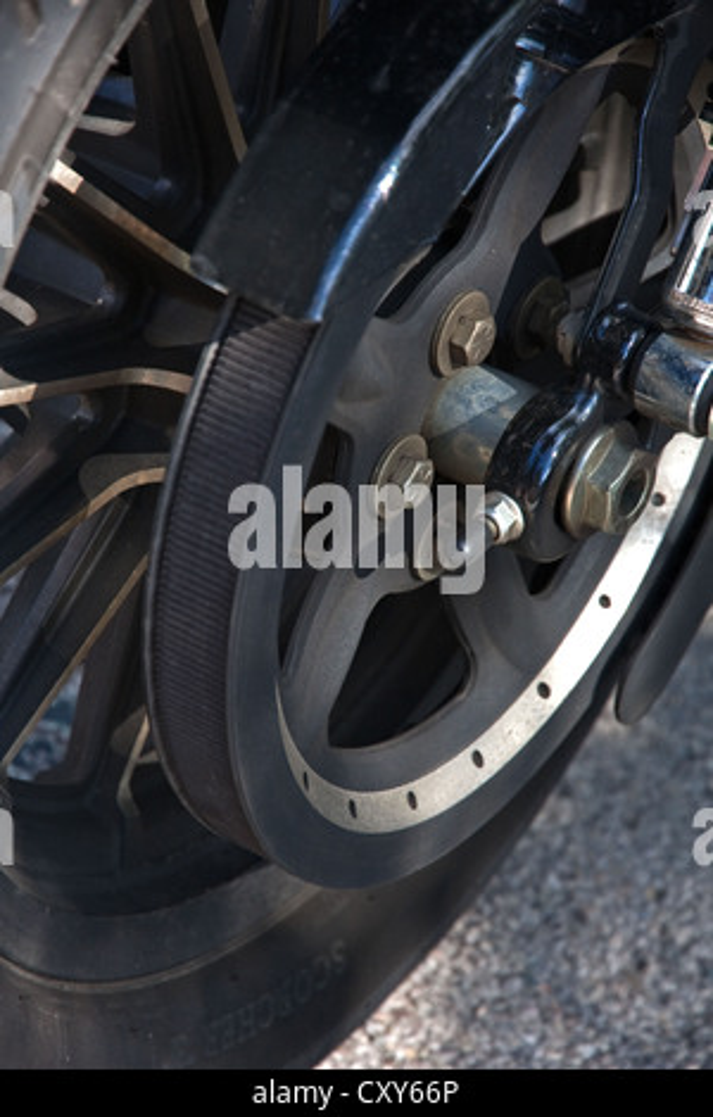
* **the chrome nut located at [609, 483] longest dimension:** 4.0 cm
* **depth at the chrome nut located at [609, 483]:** 95.0 cm
